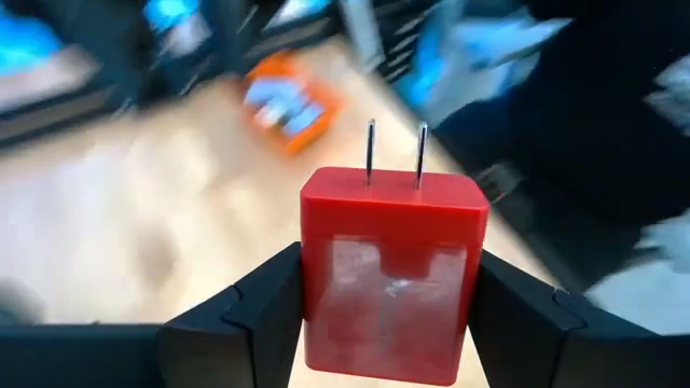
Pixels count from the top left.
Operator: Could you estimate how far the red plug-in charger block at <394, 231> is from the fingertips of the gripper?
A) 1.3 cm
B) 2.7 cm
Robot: B) 2.7 cm
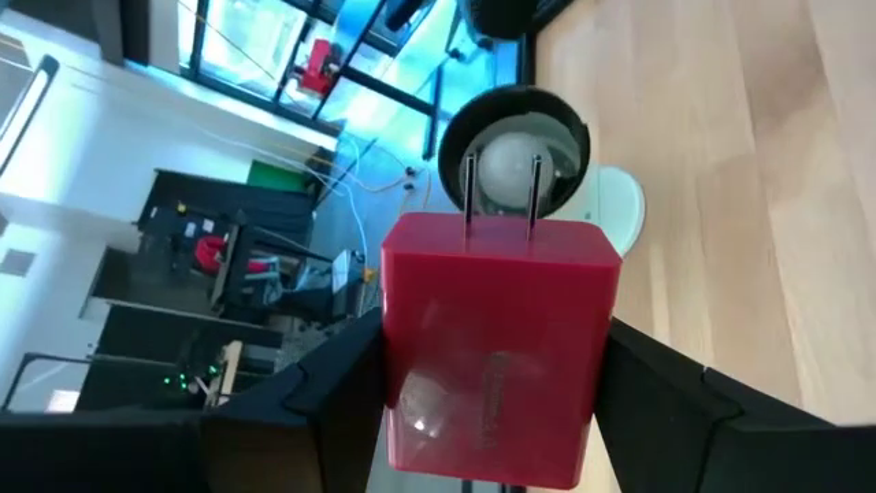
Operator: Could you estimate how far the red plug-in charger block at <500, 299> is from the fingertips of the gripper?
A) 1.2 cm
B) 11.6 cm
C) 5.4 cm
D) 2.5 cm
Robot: D) 2.5 cm
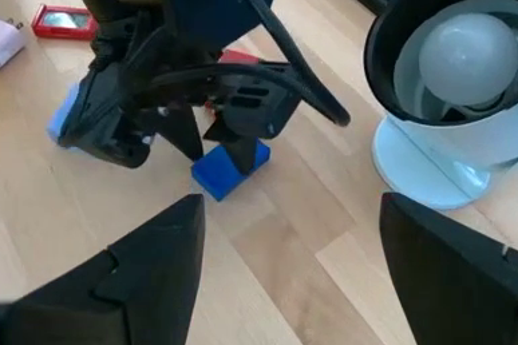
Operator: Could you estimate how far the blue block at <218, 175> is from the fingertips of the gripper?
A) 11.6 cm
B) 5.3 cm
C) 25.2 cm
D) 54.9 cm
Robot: C) 25.2 cm
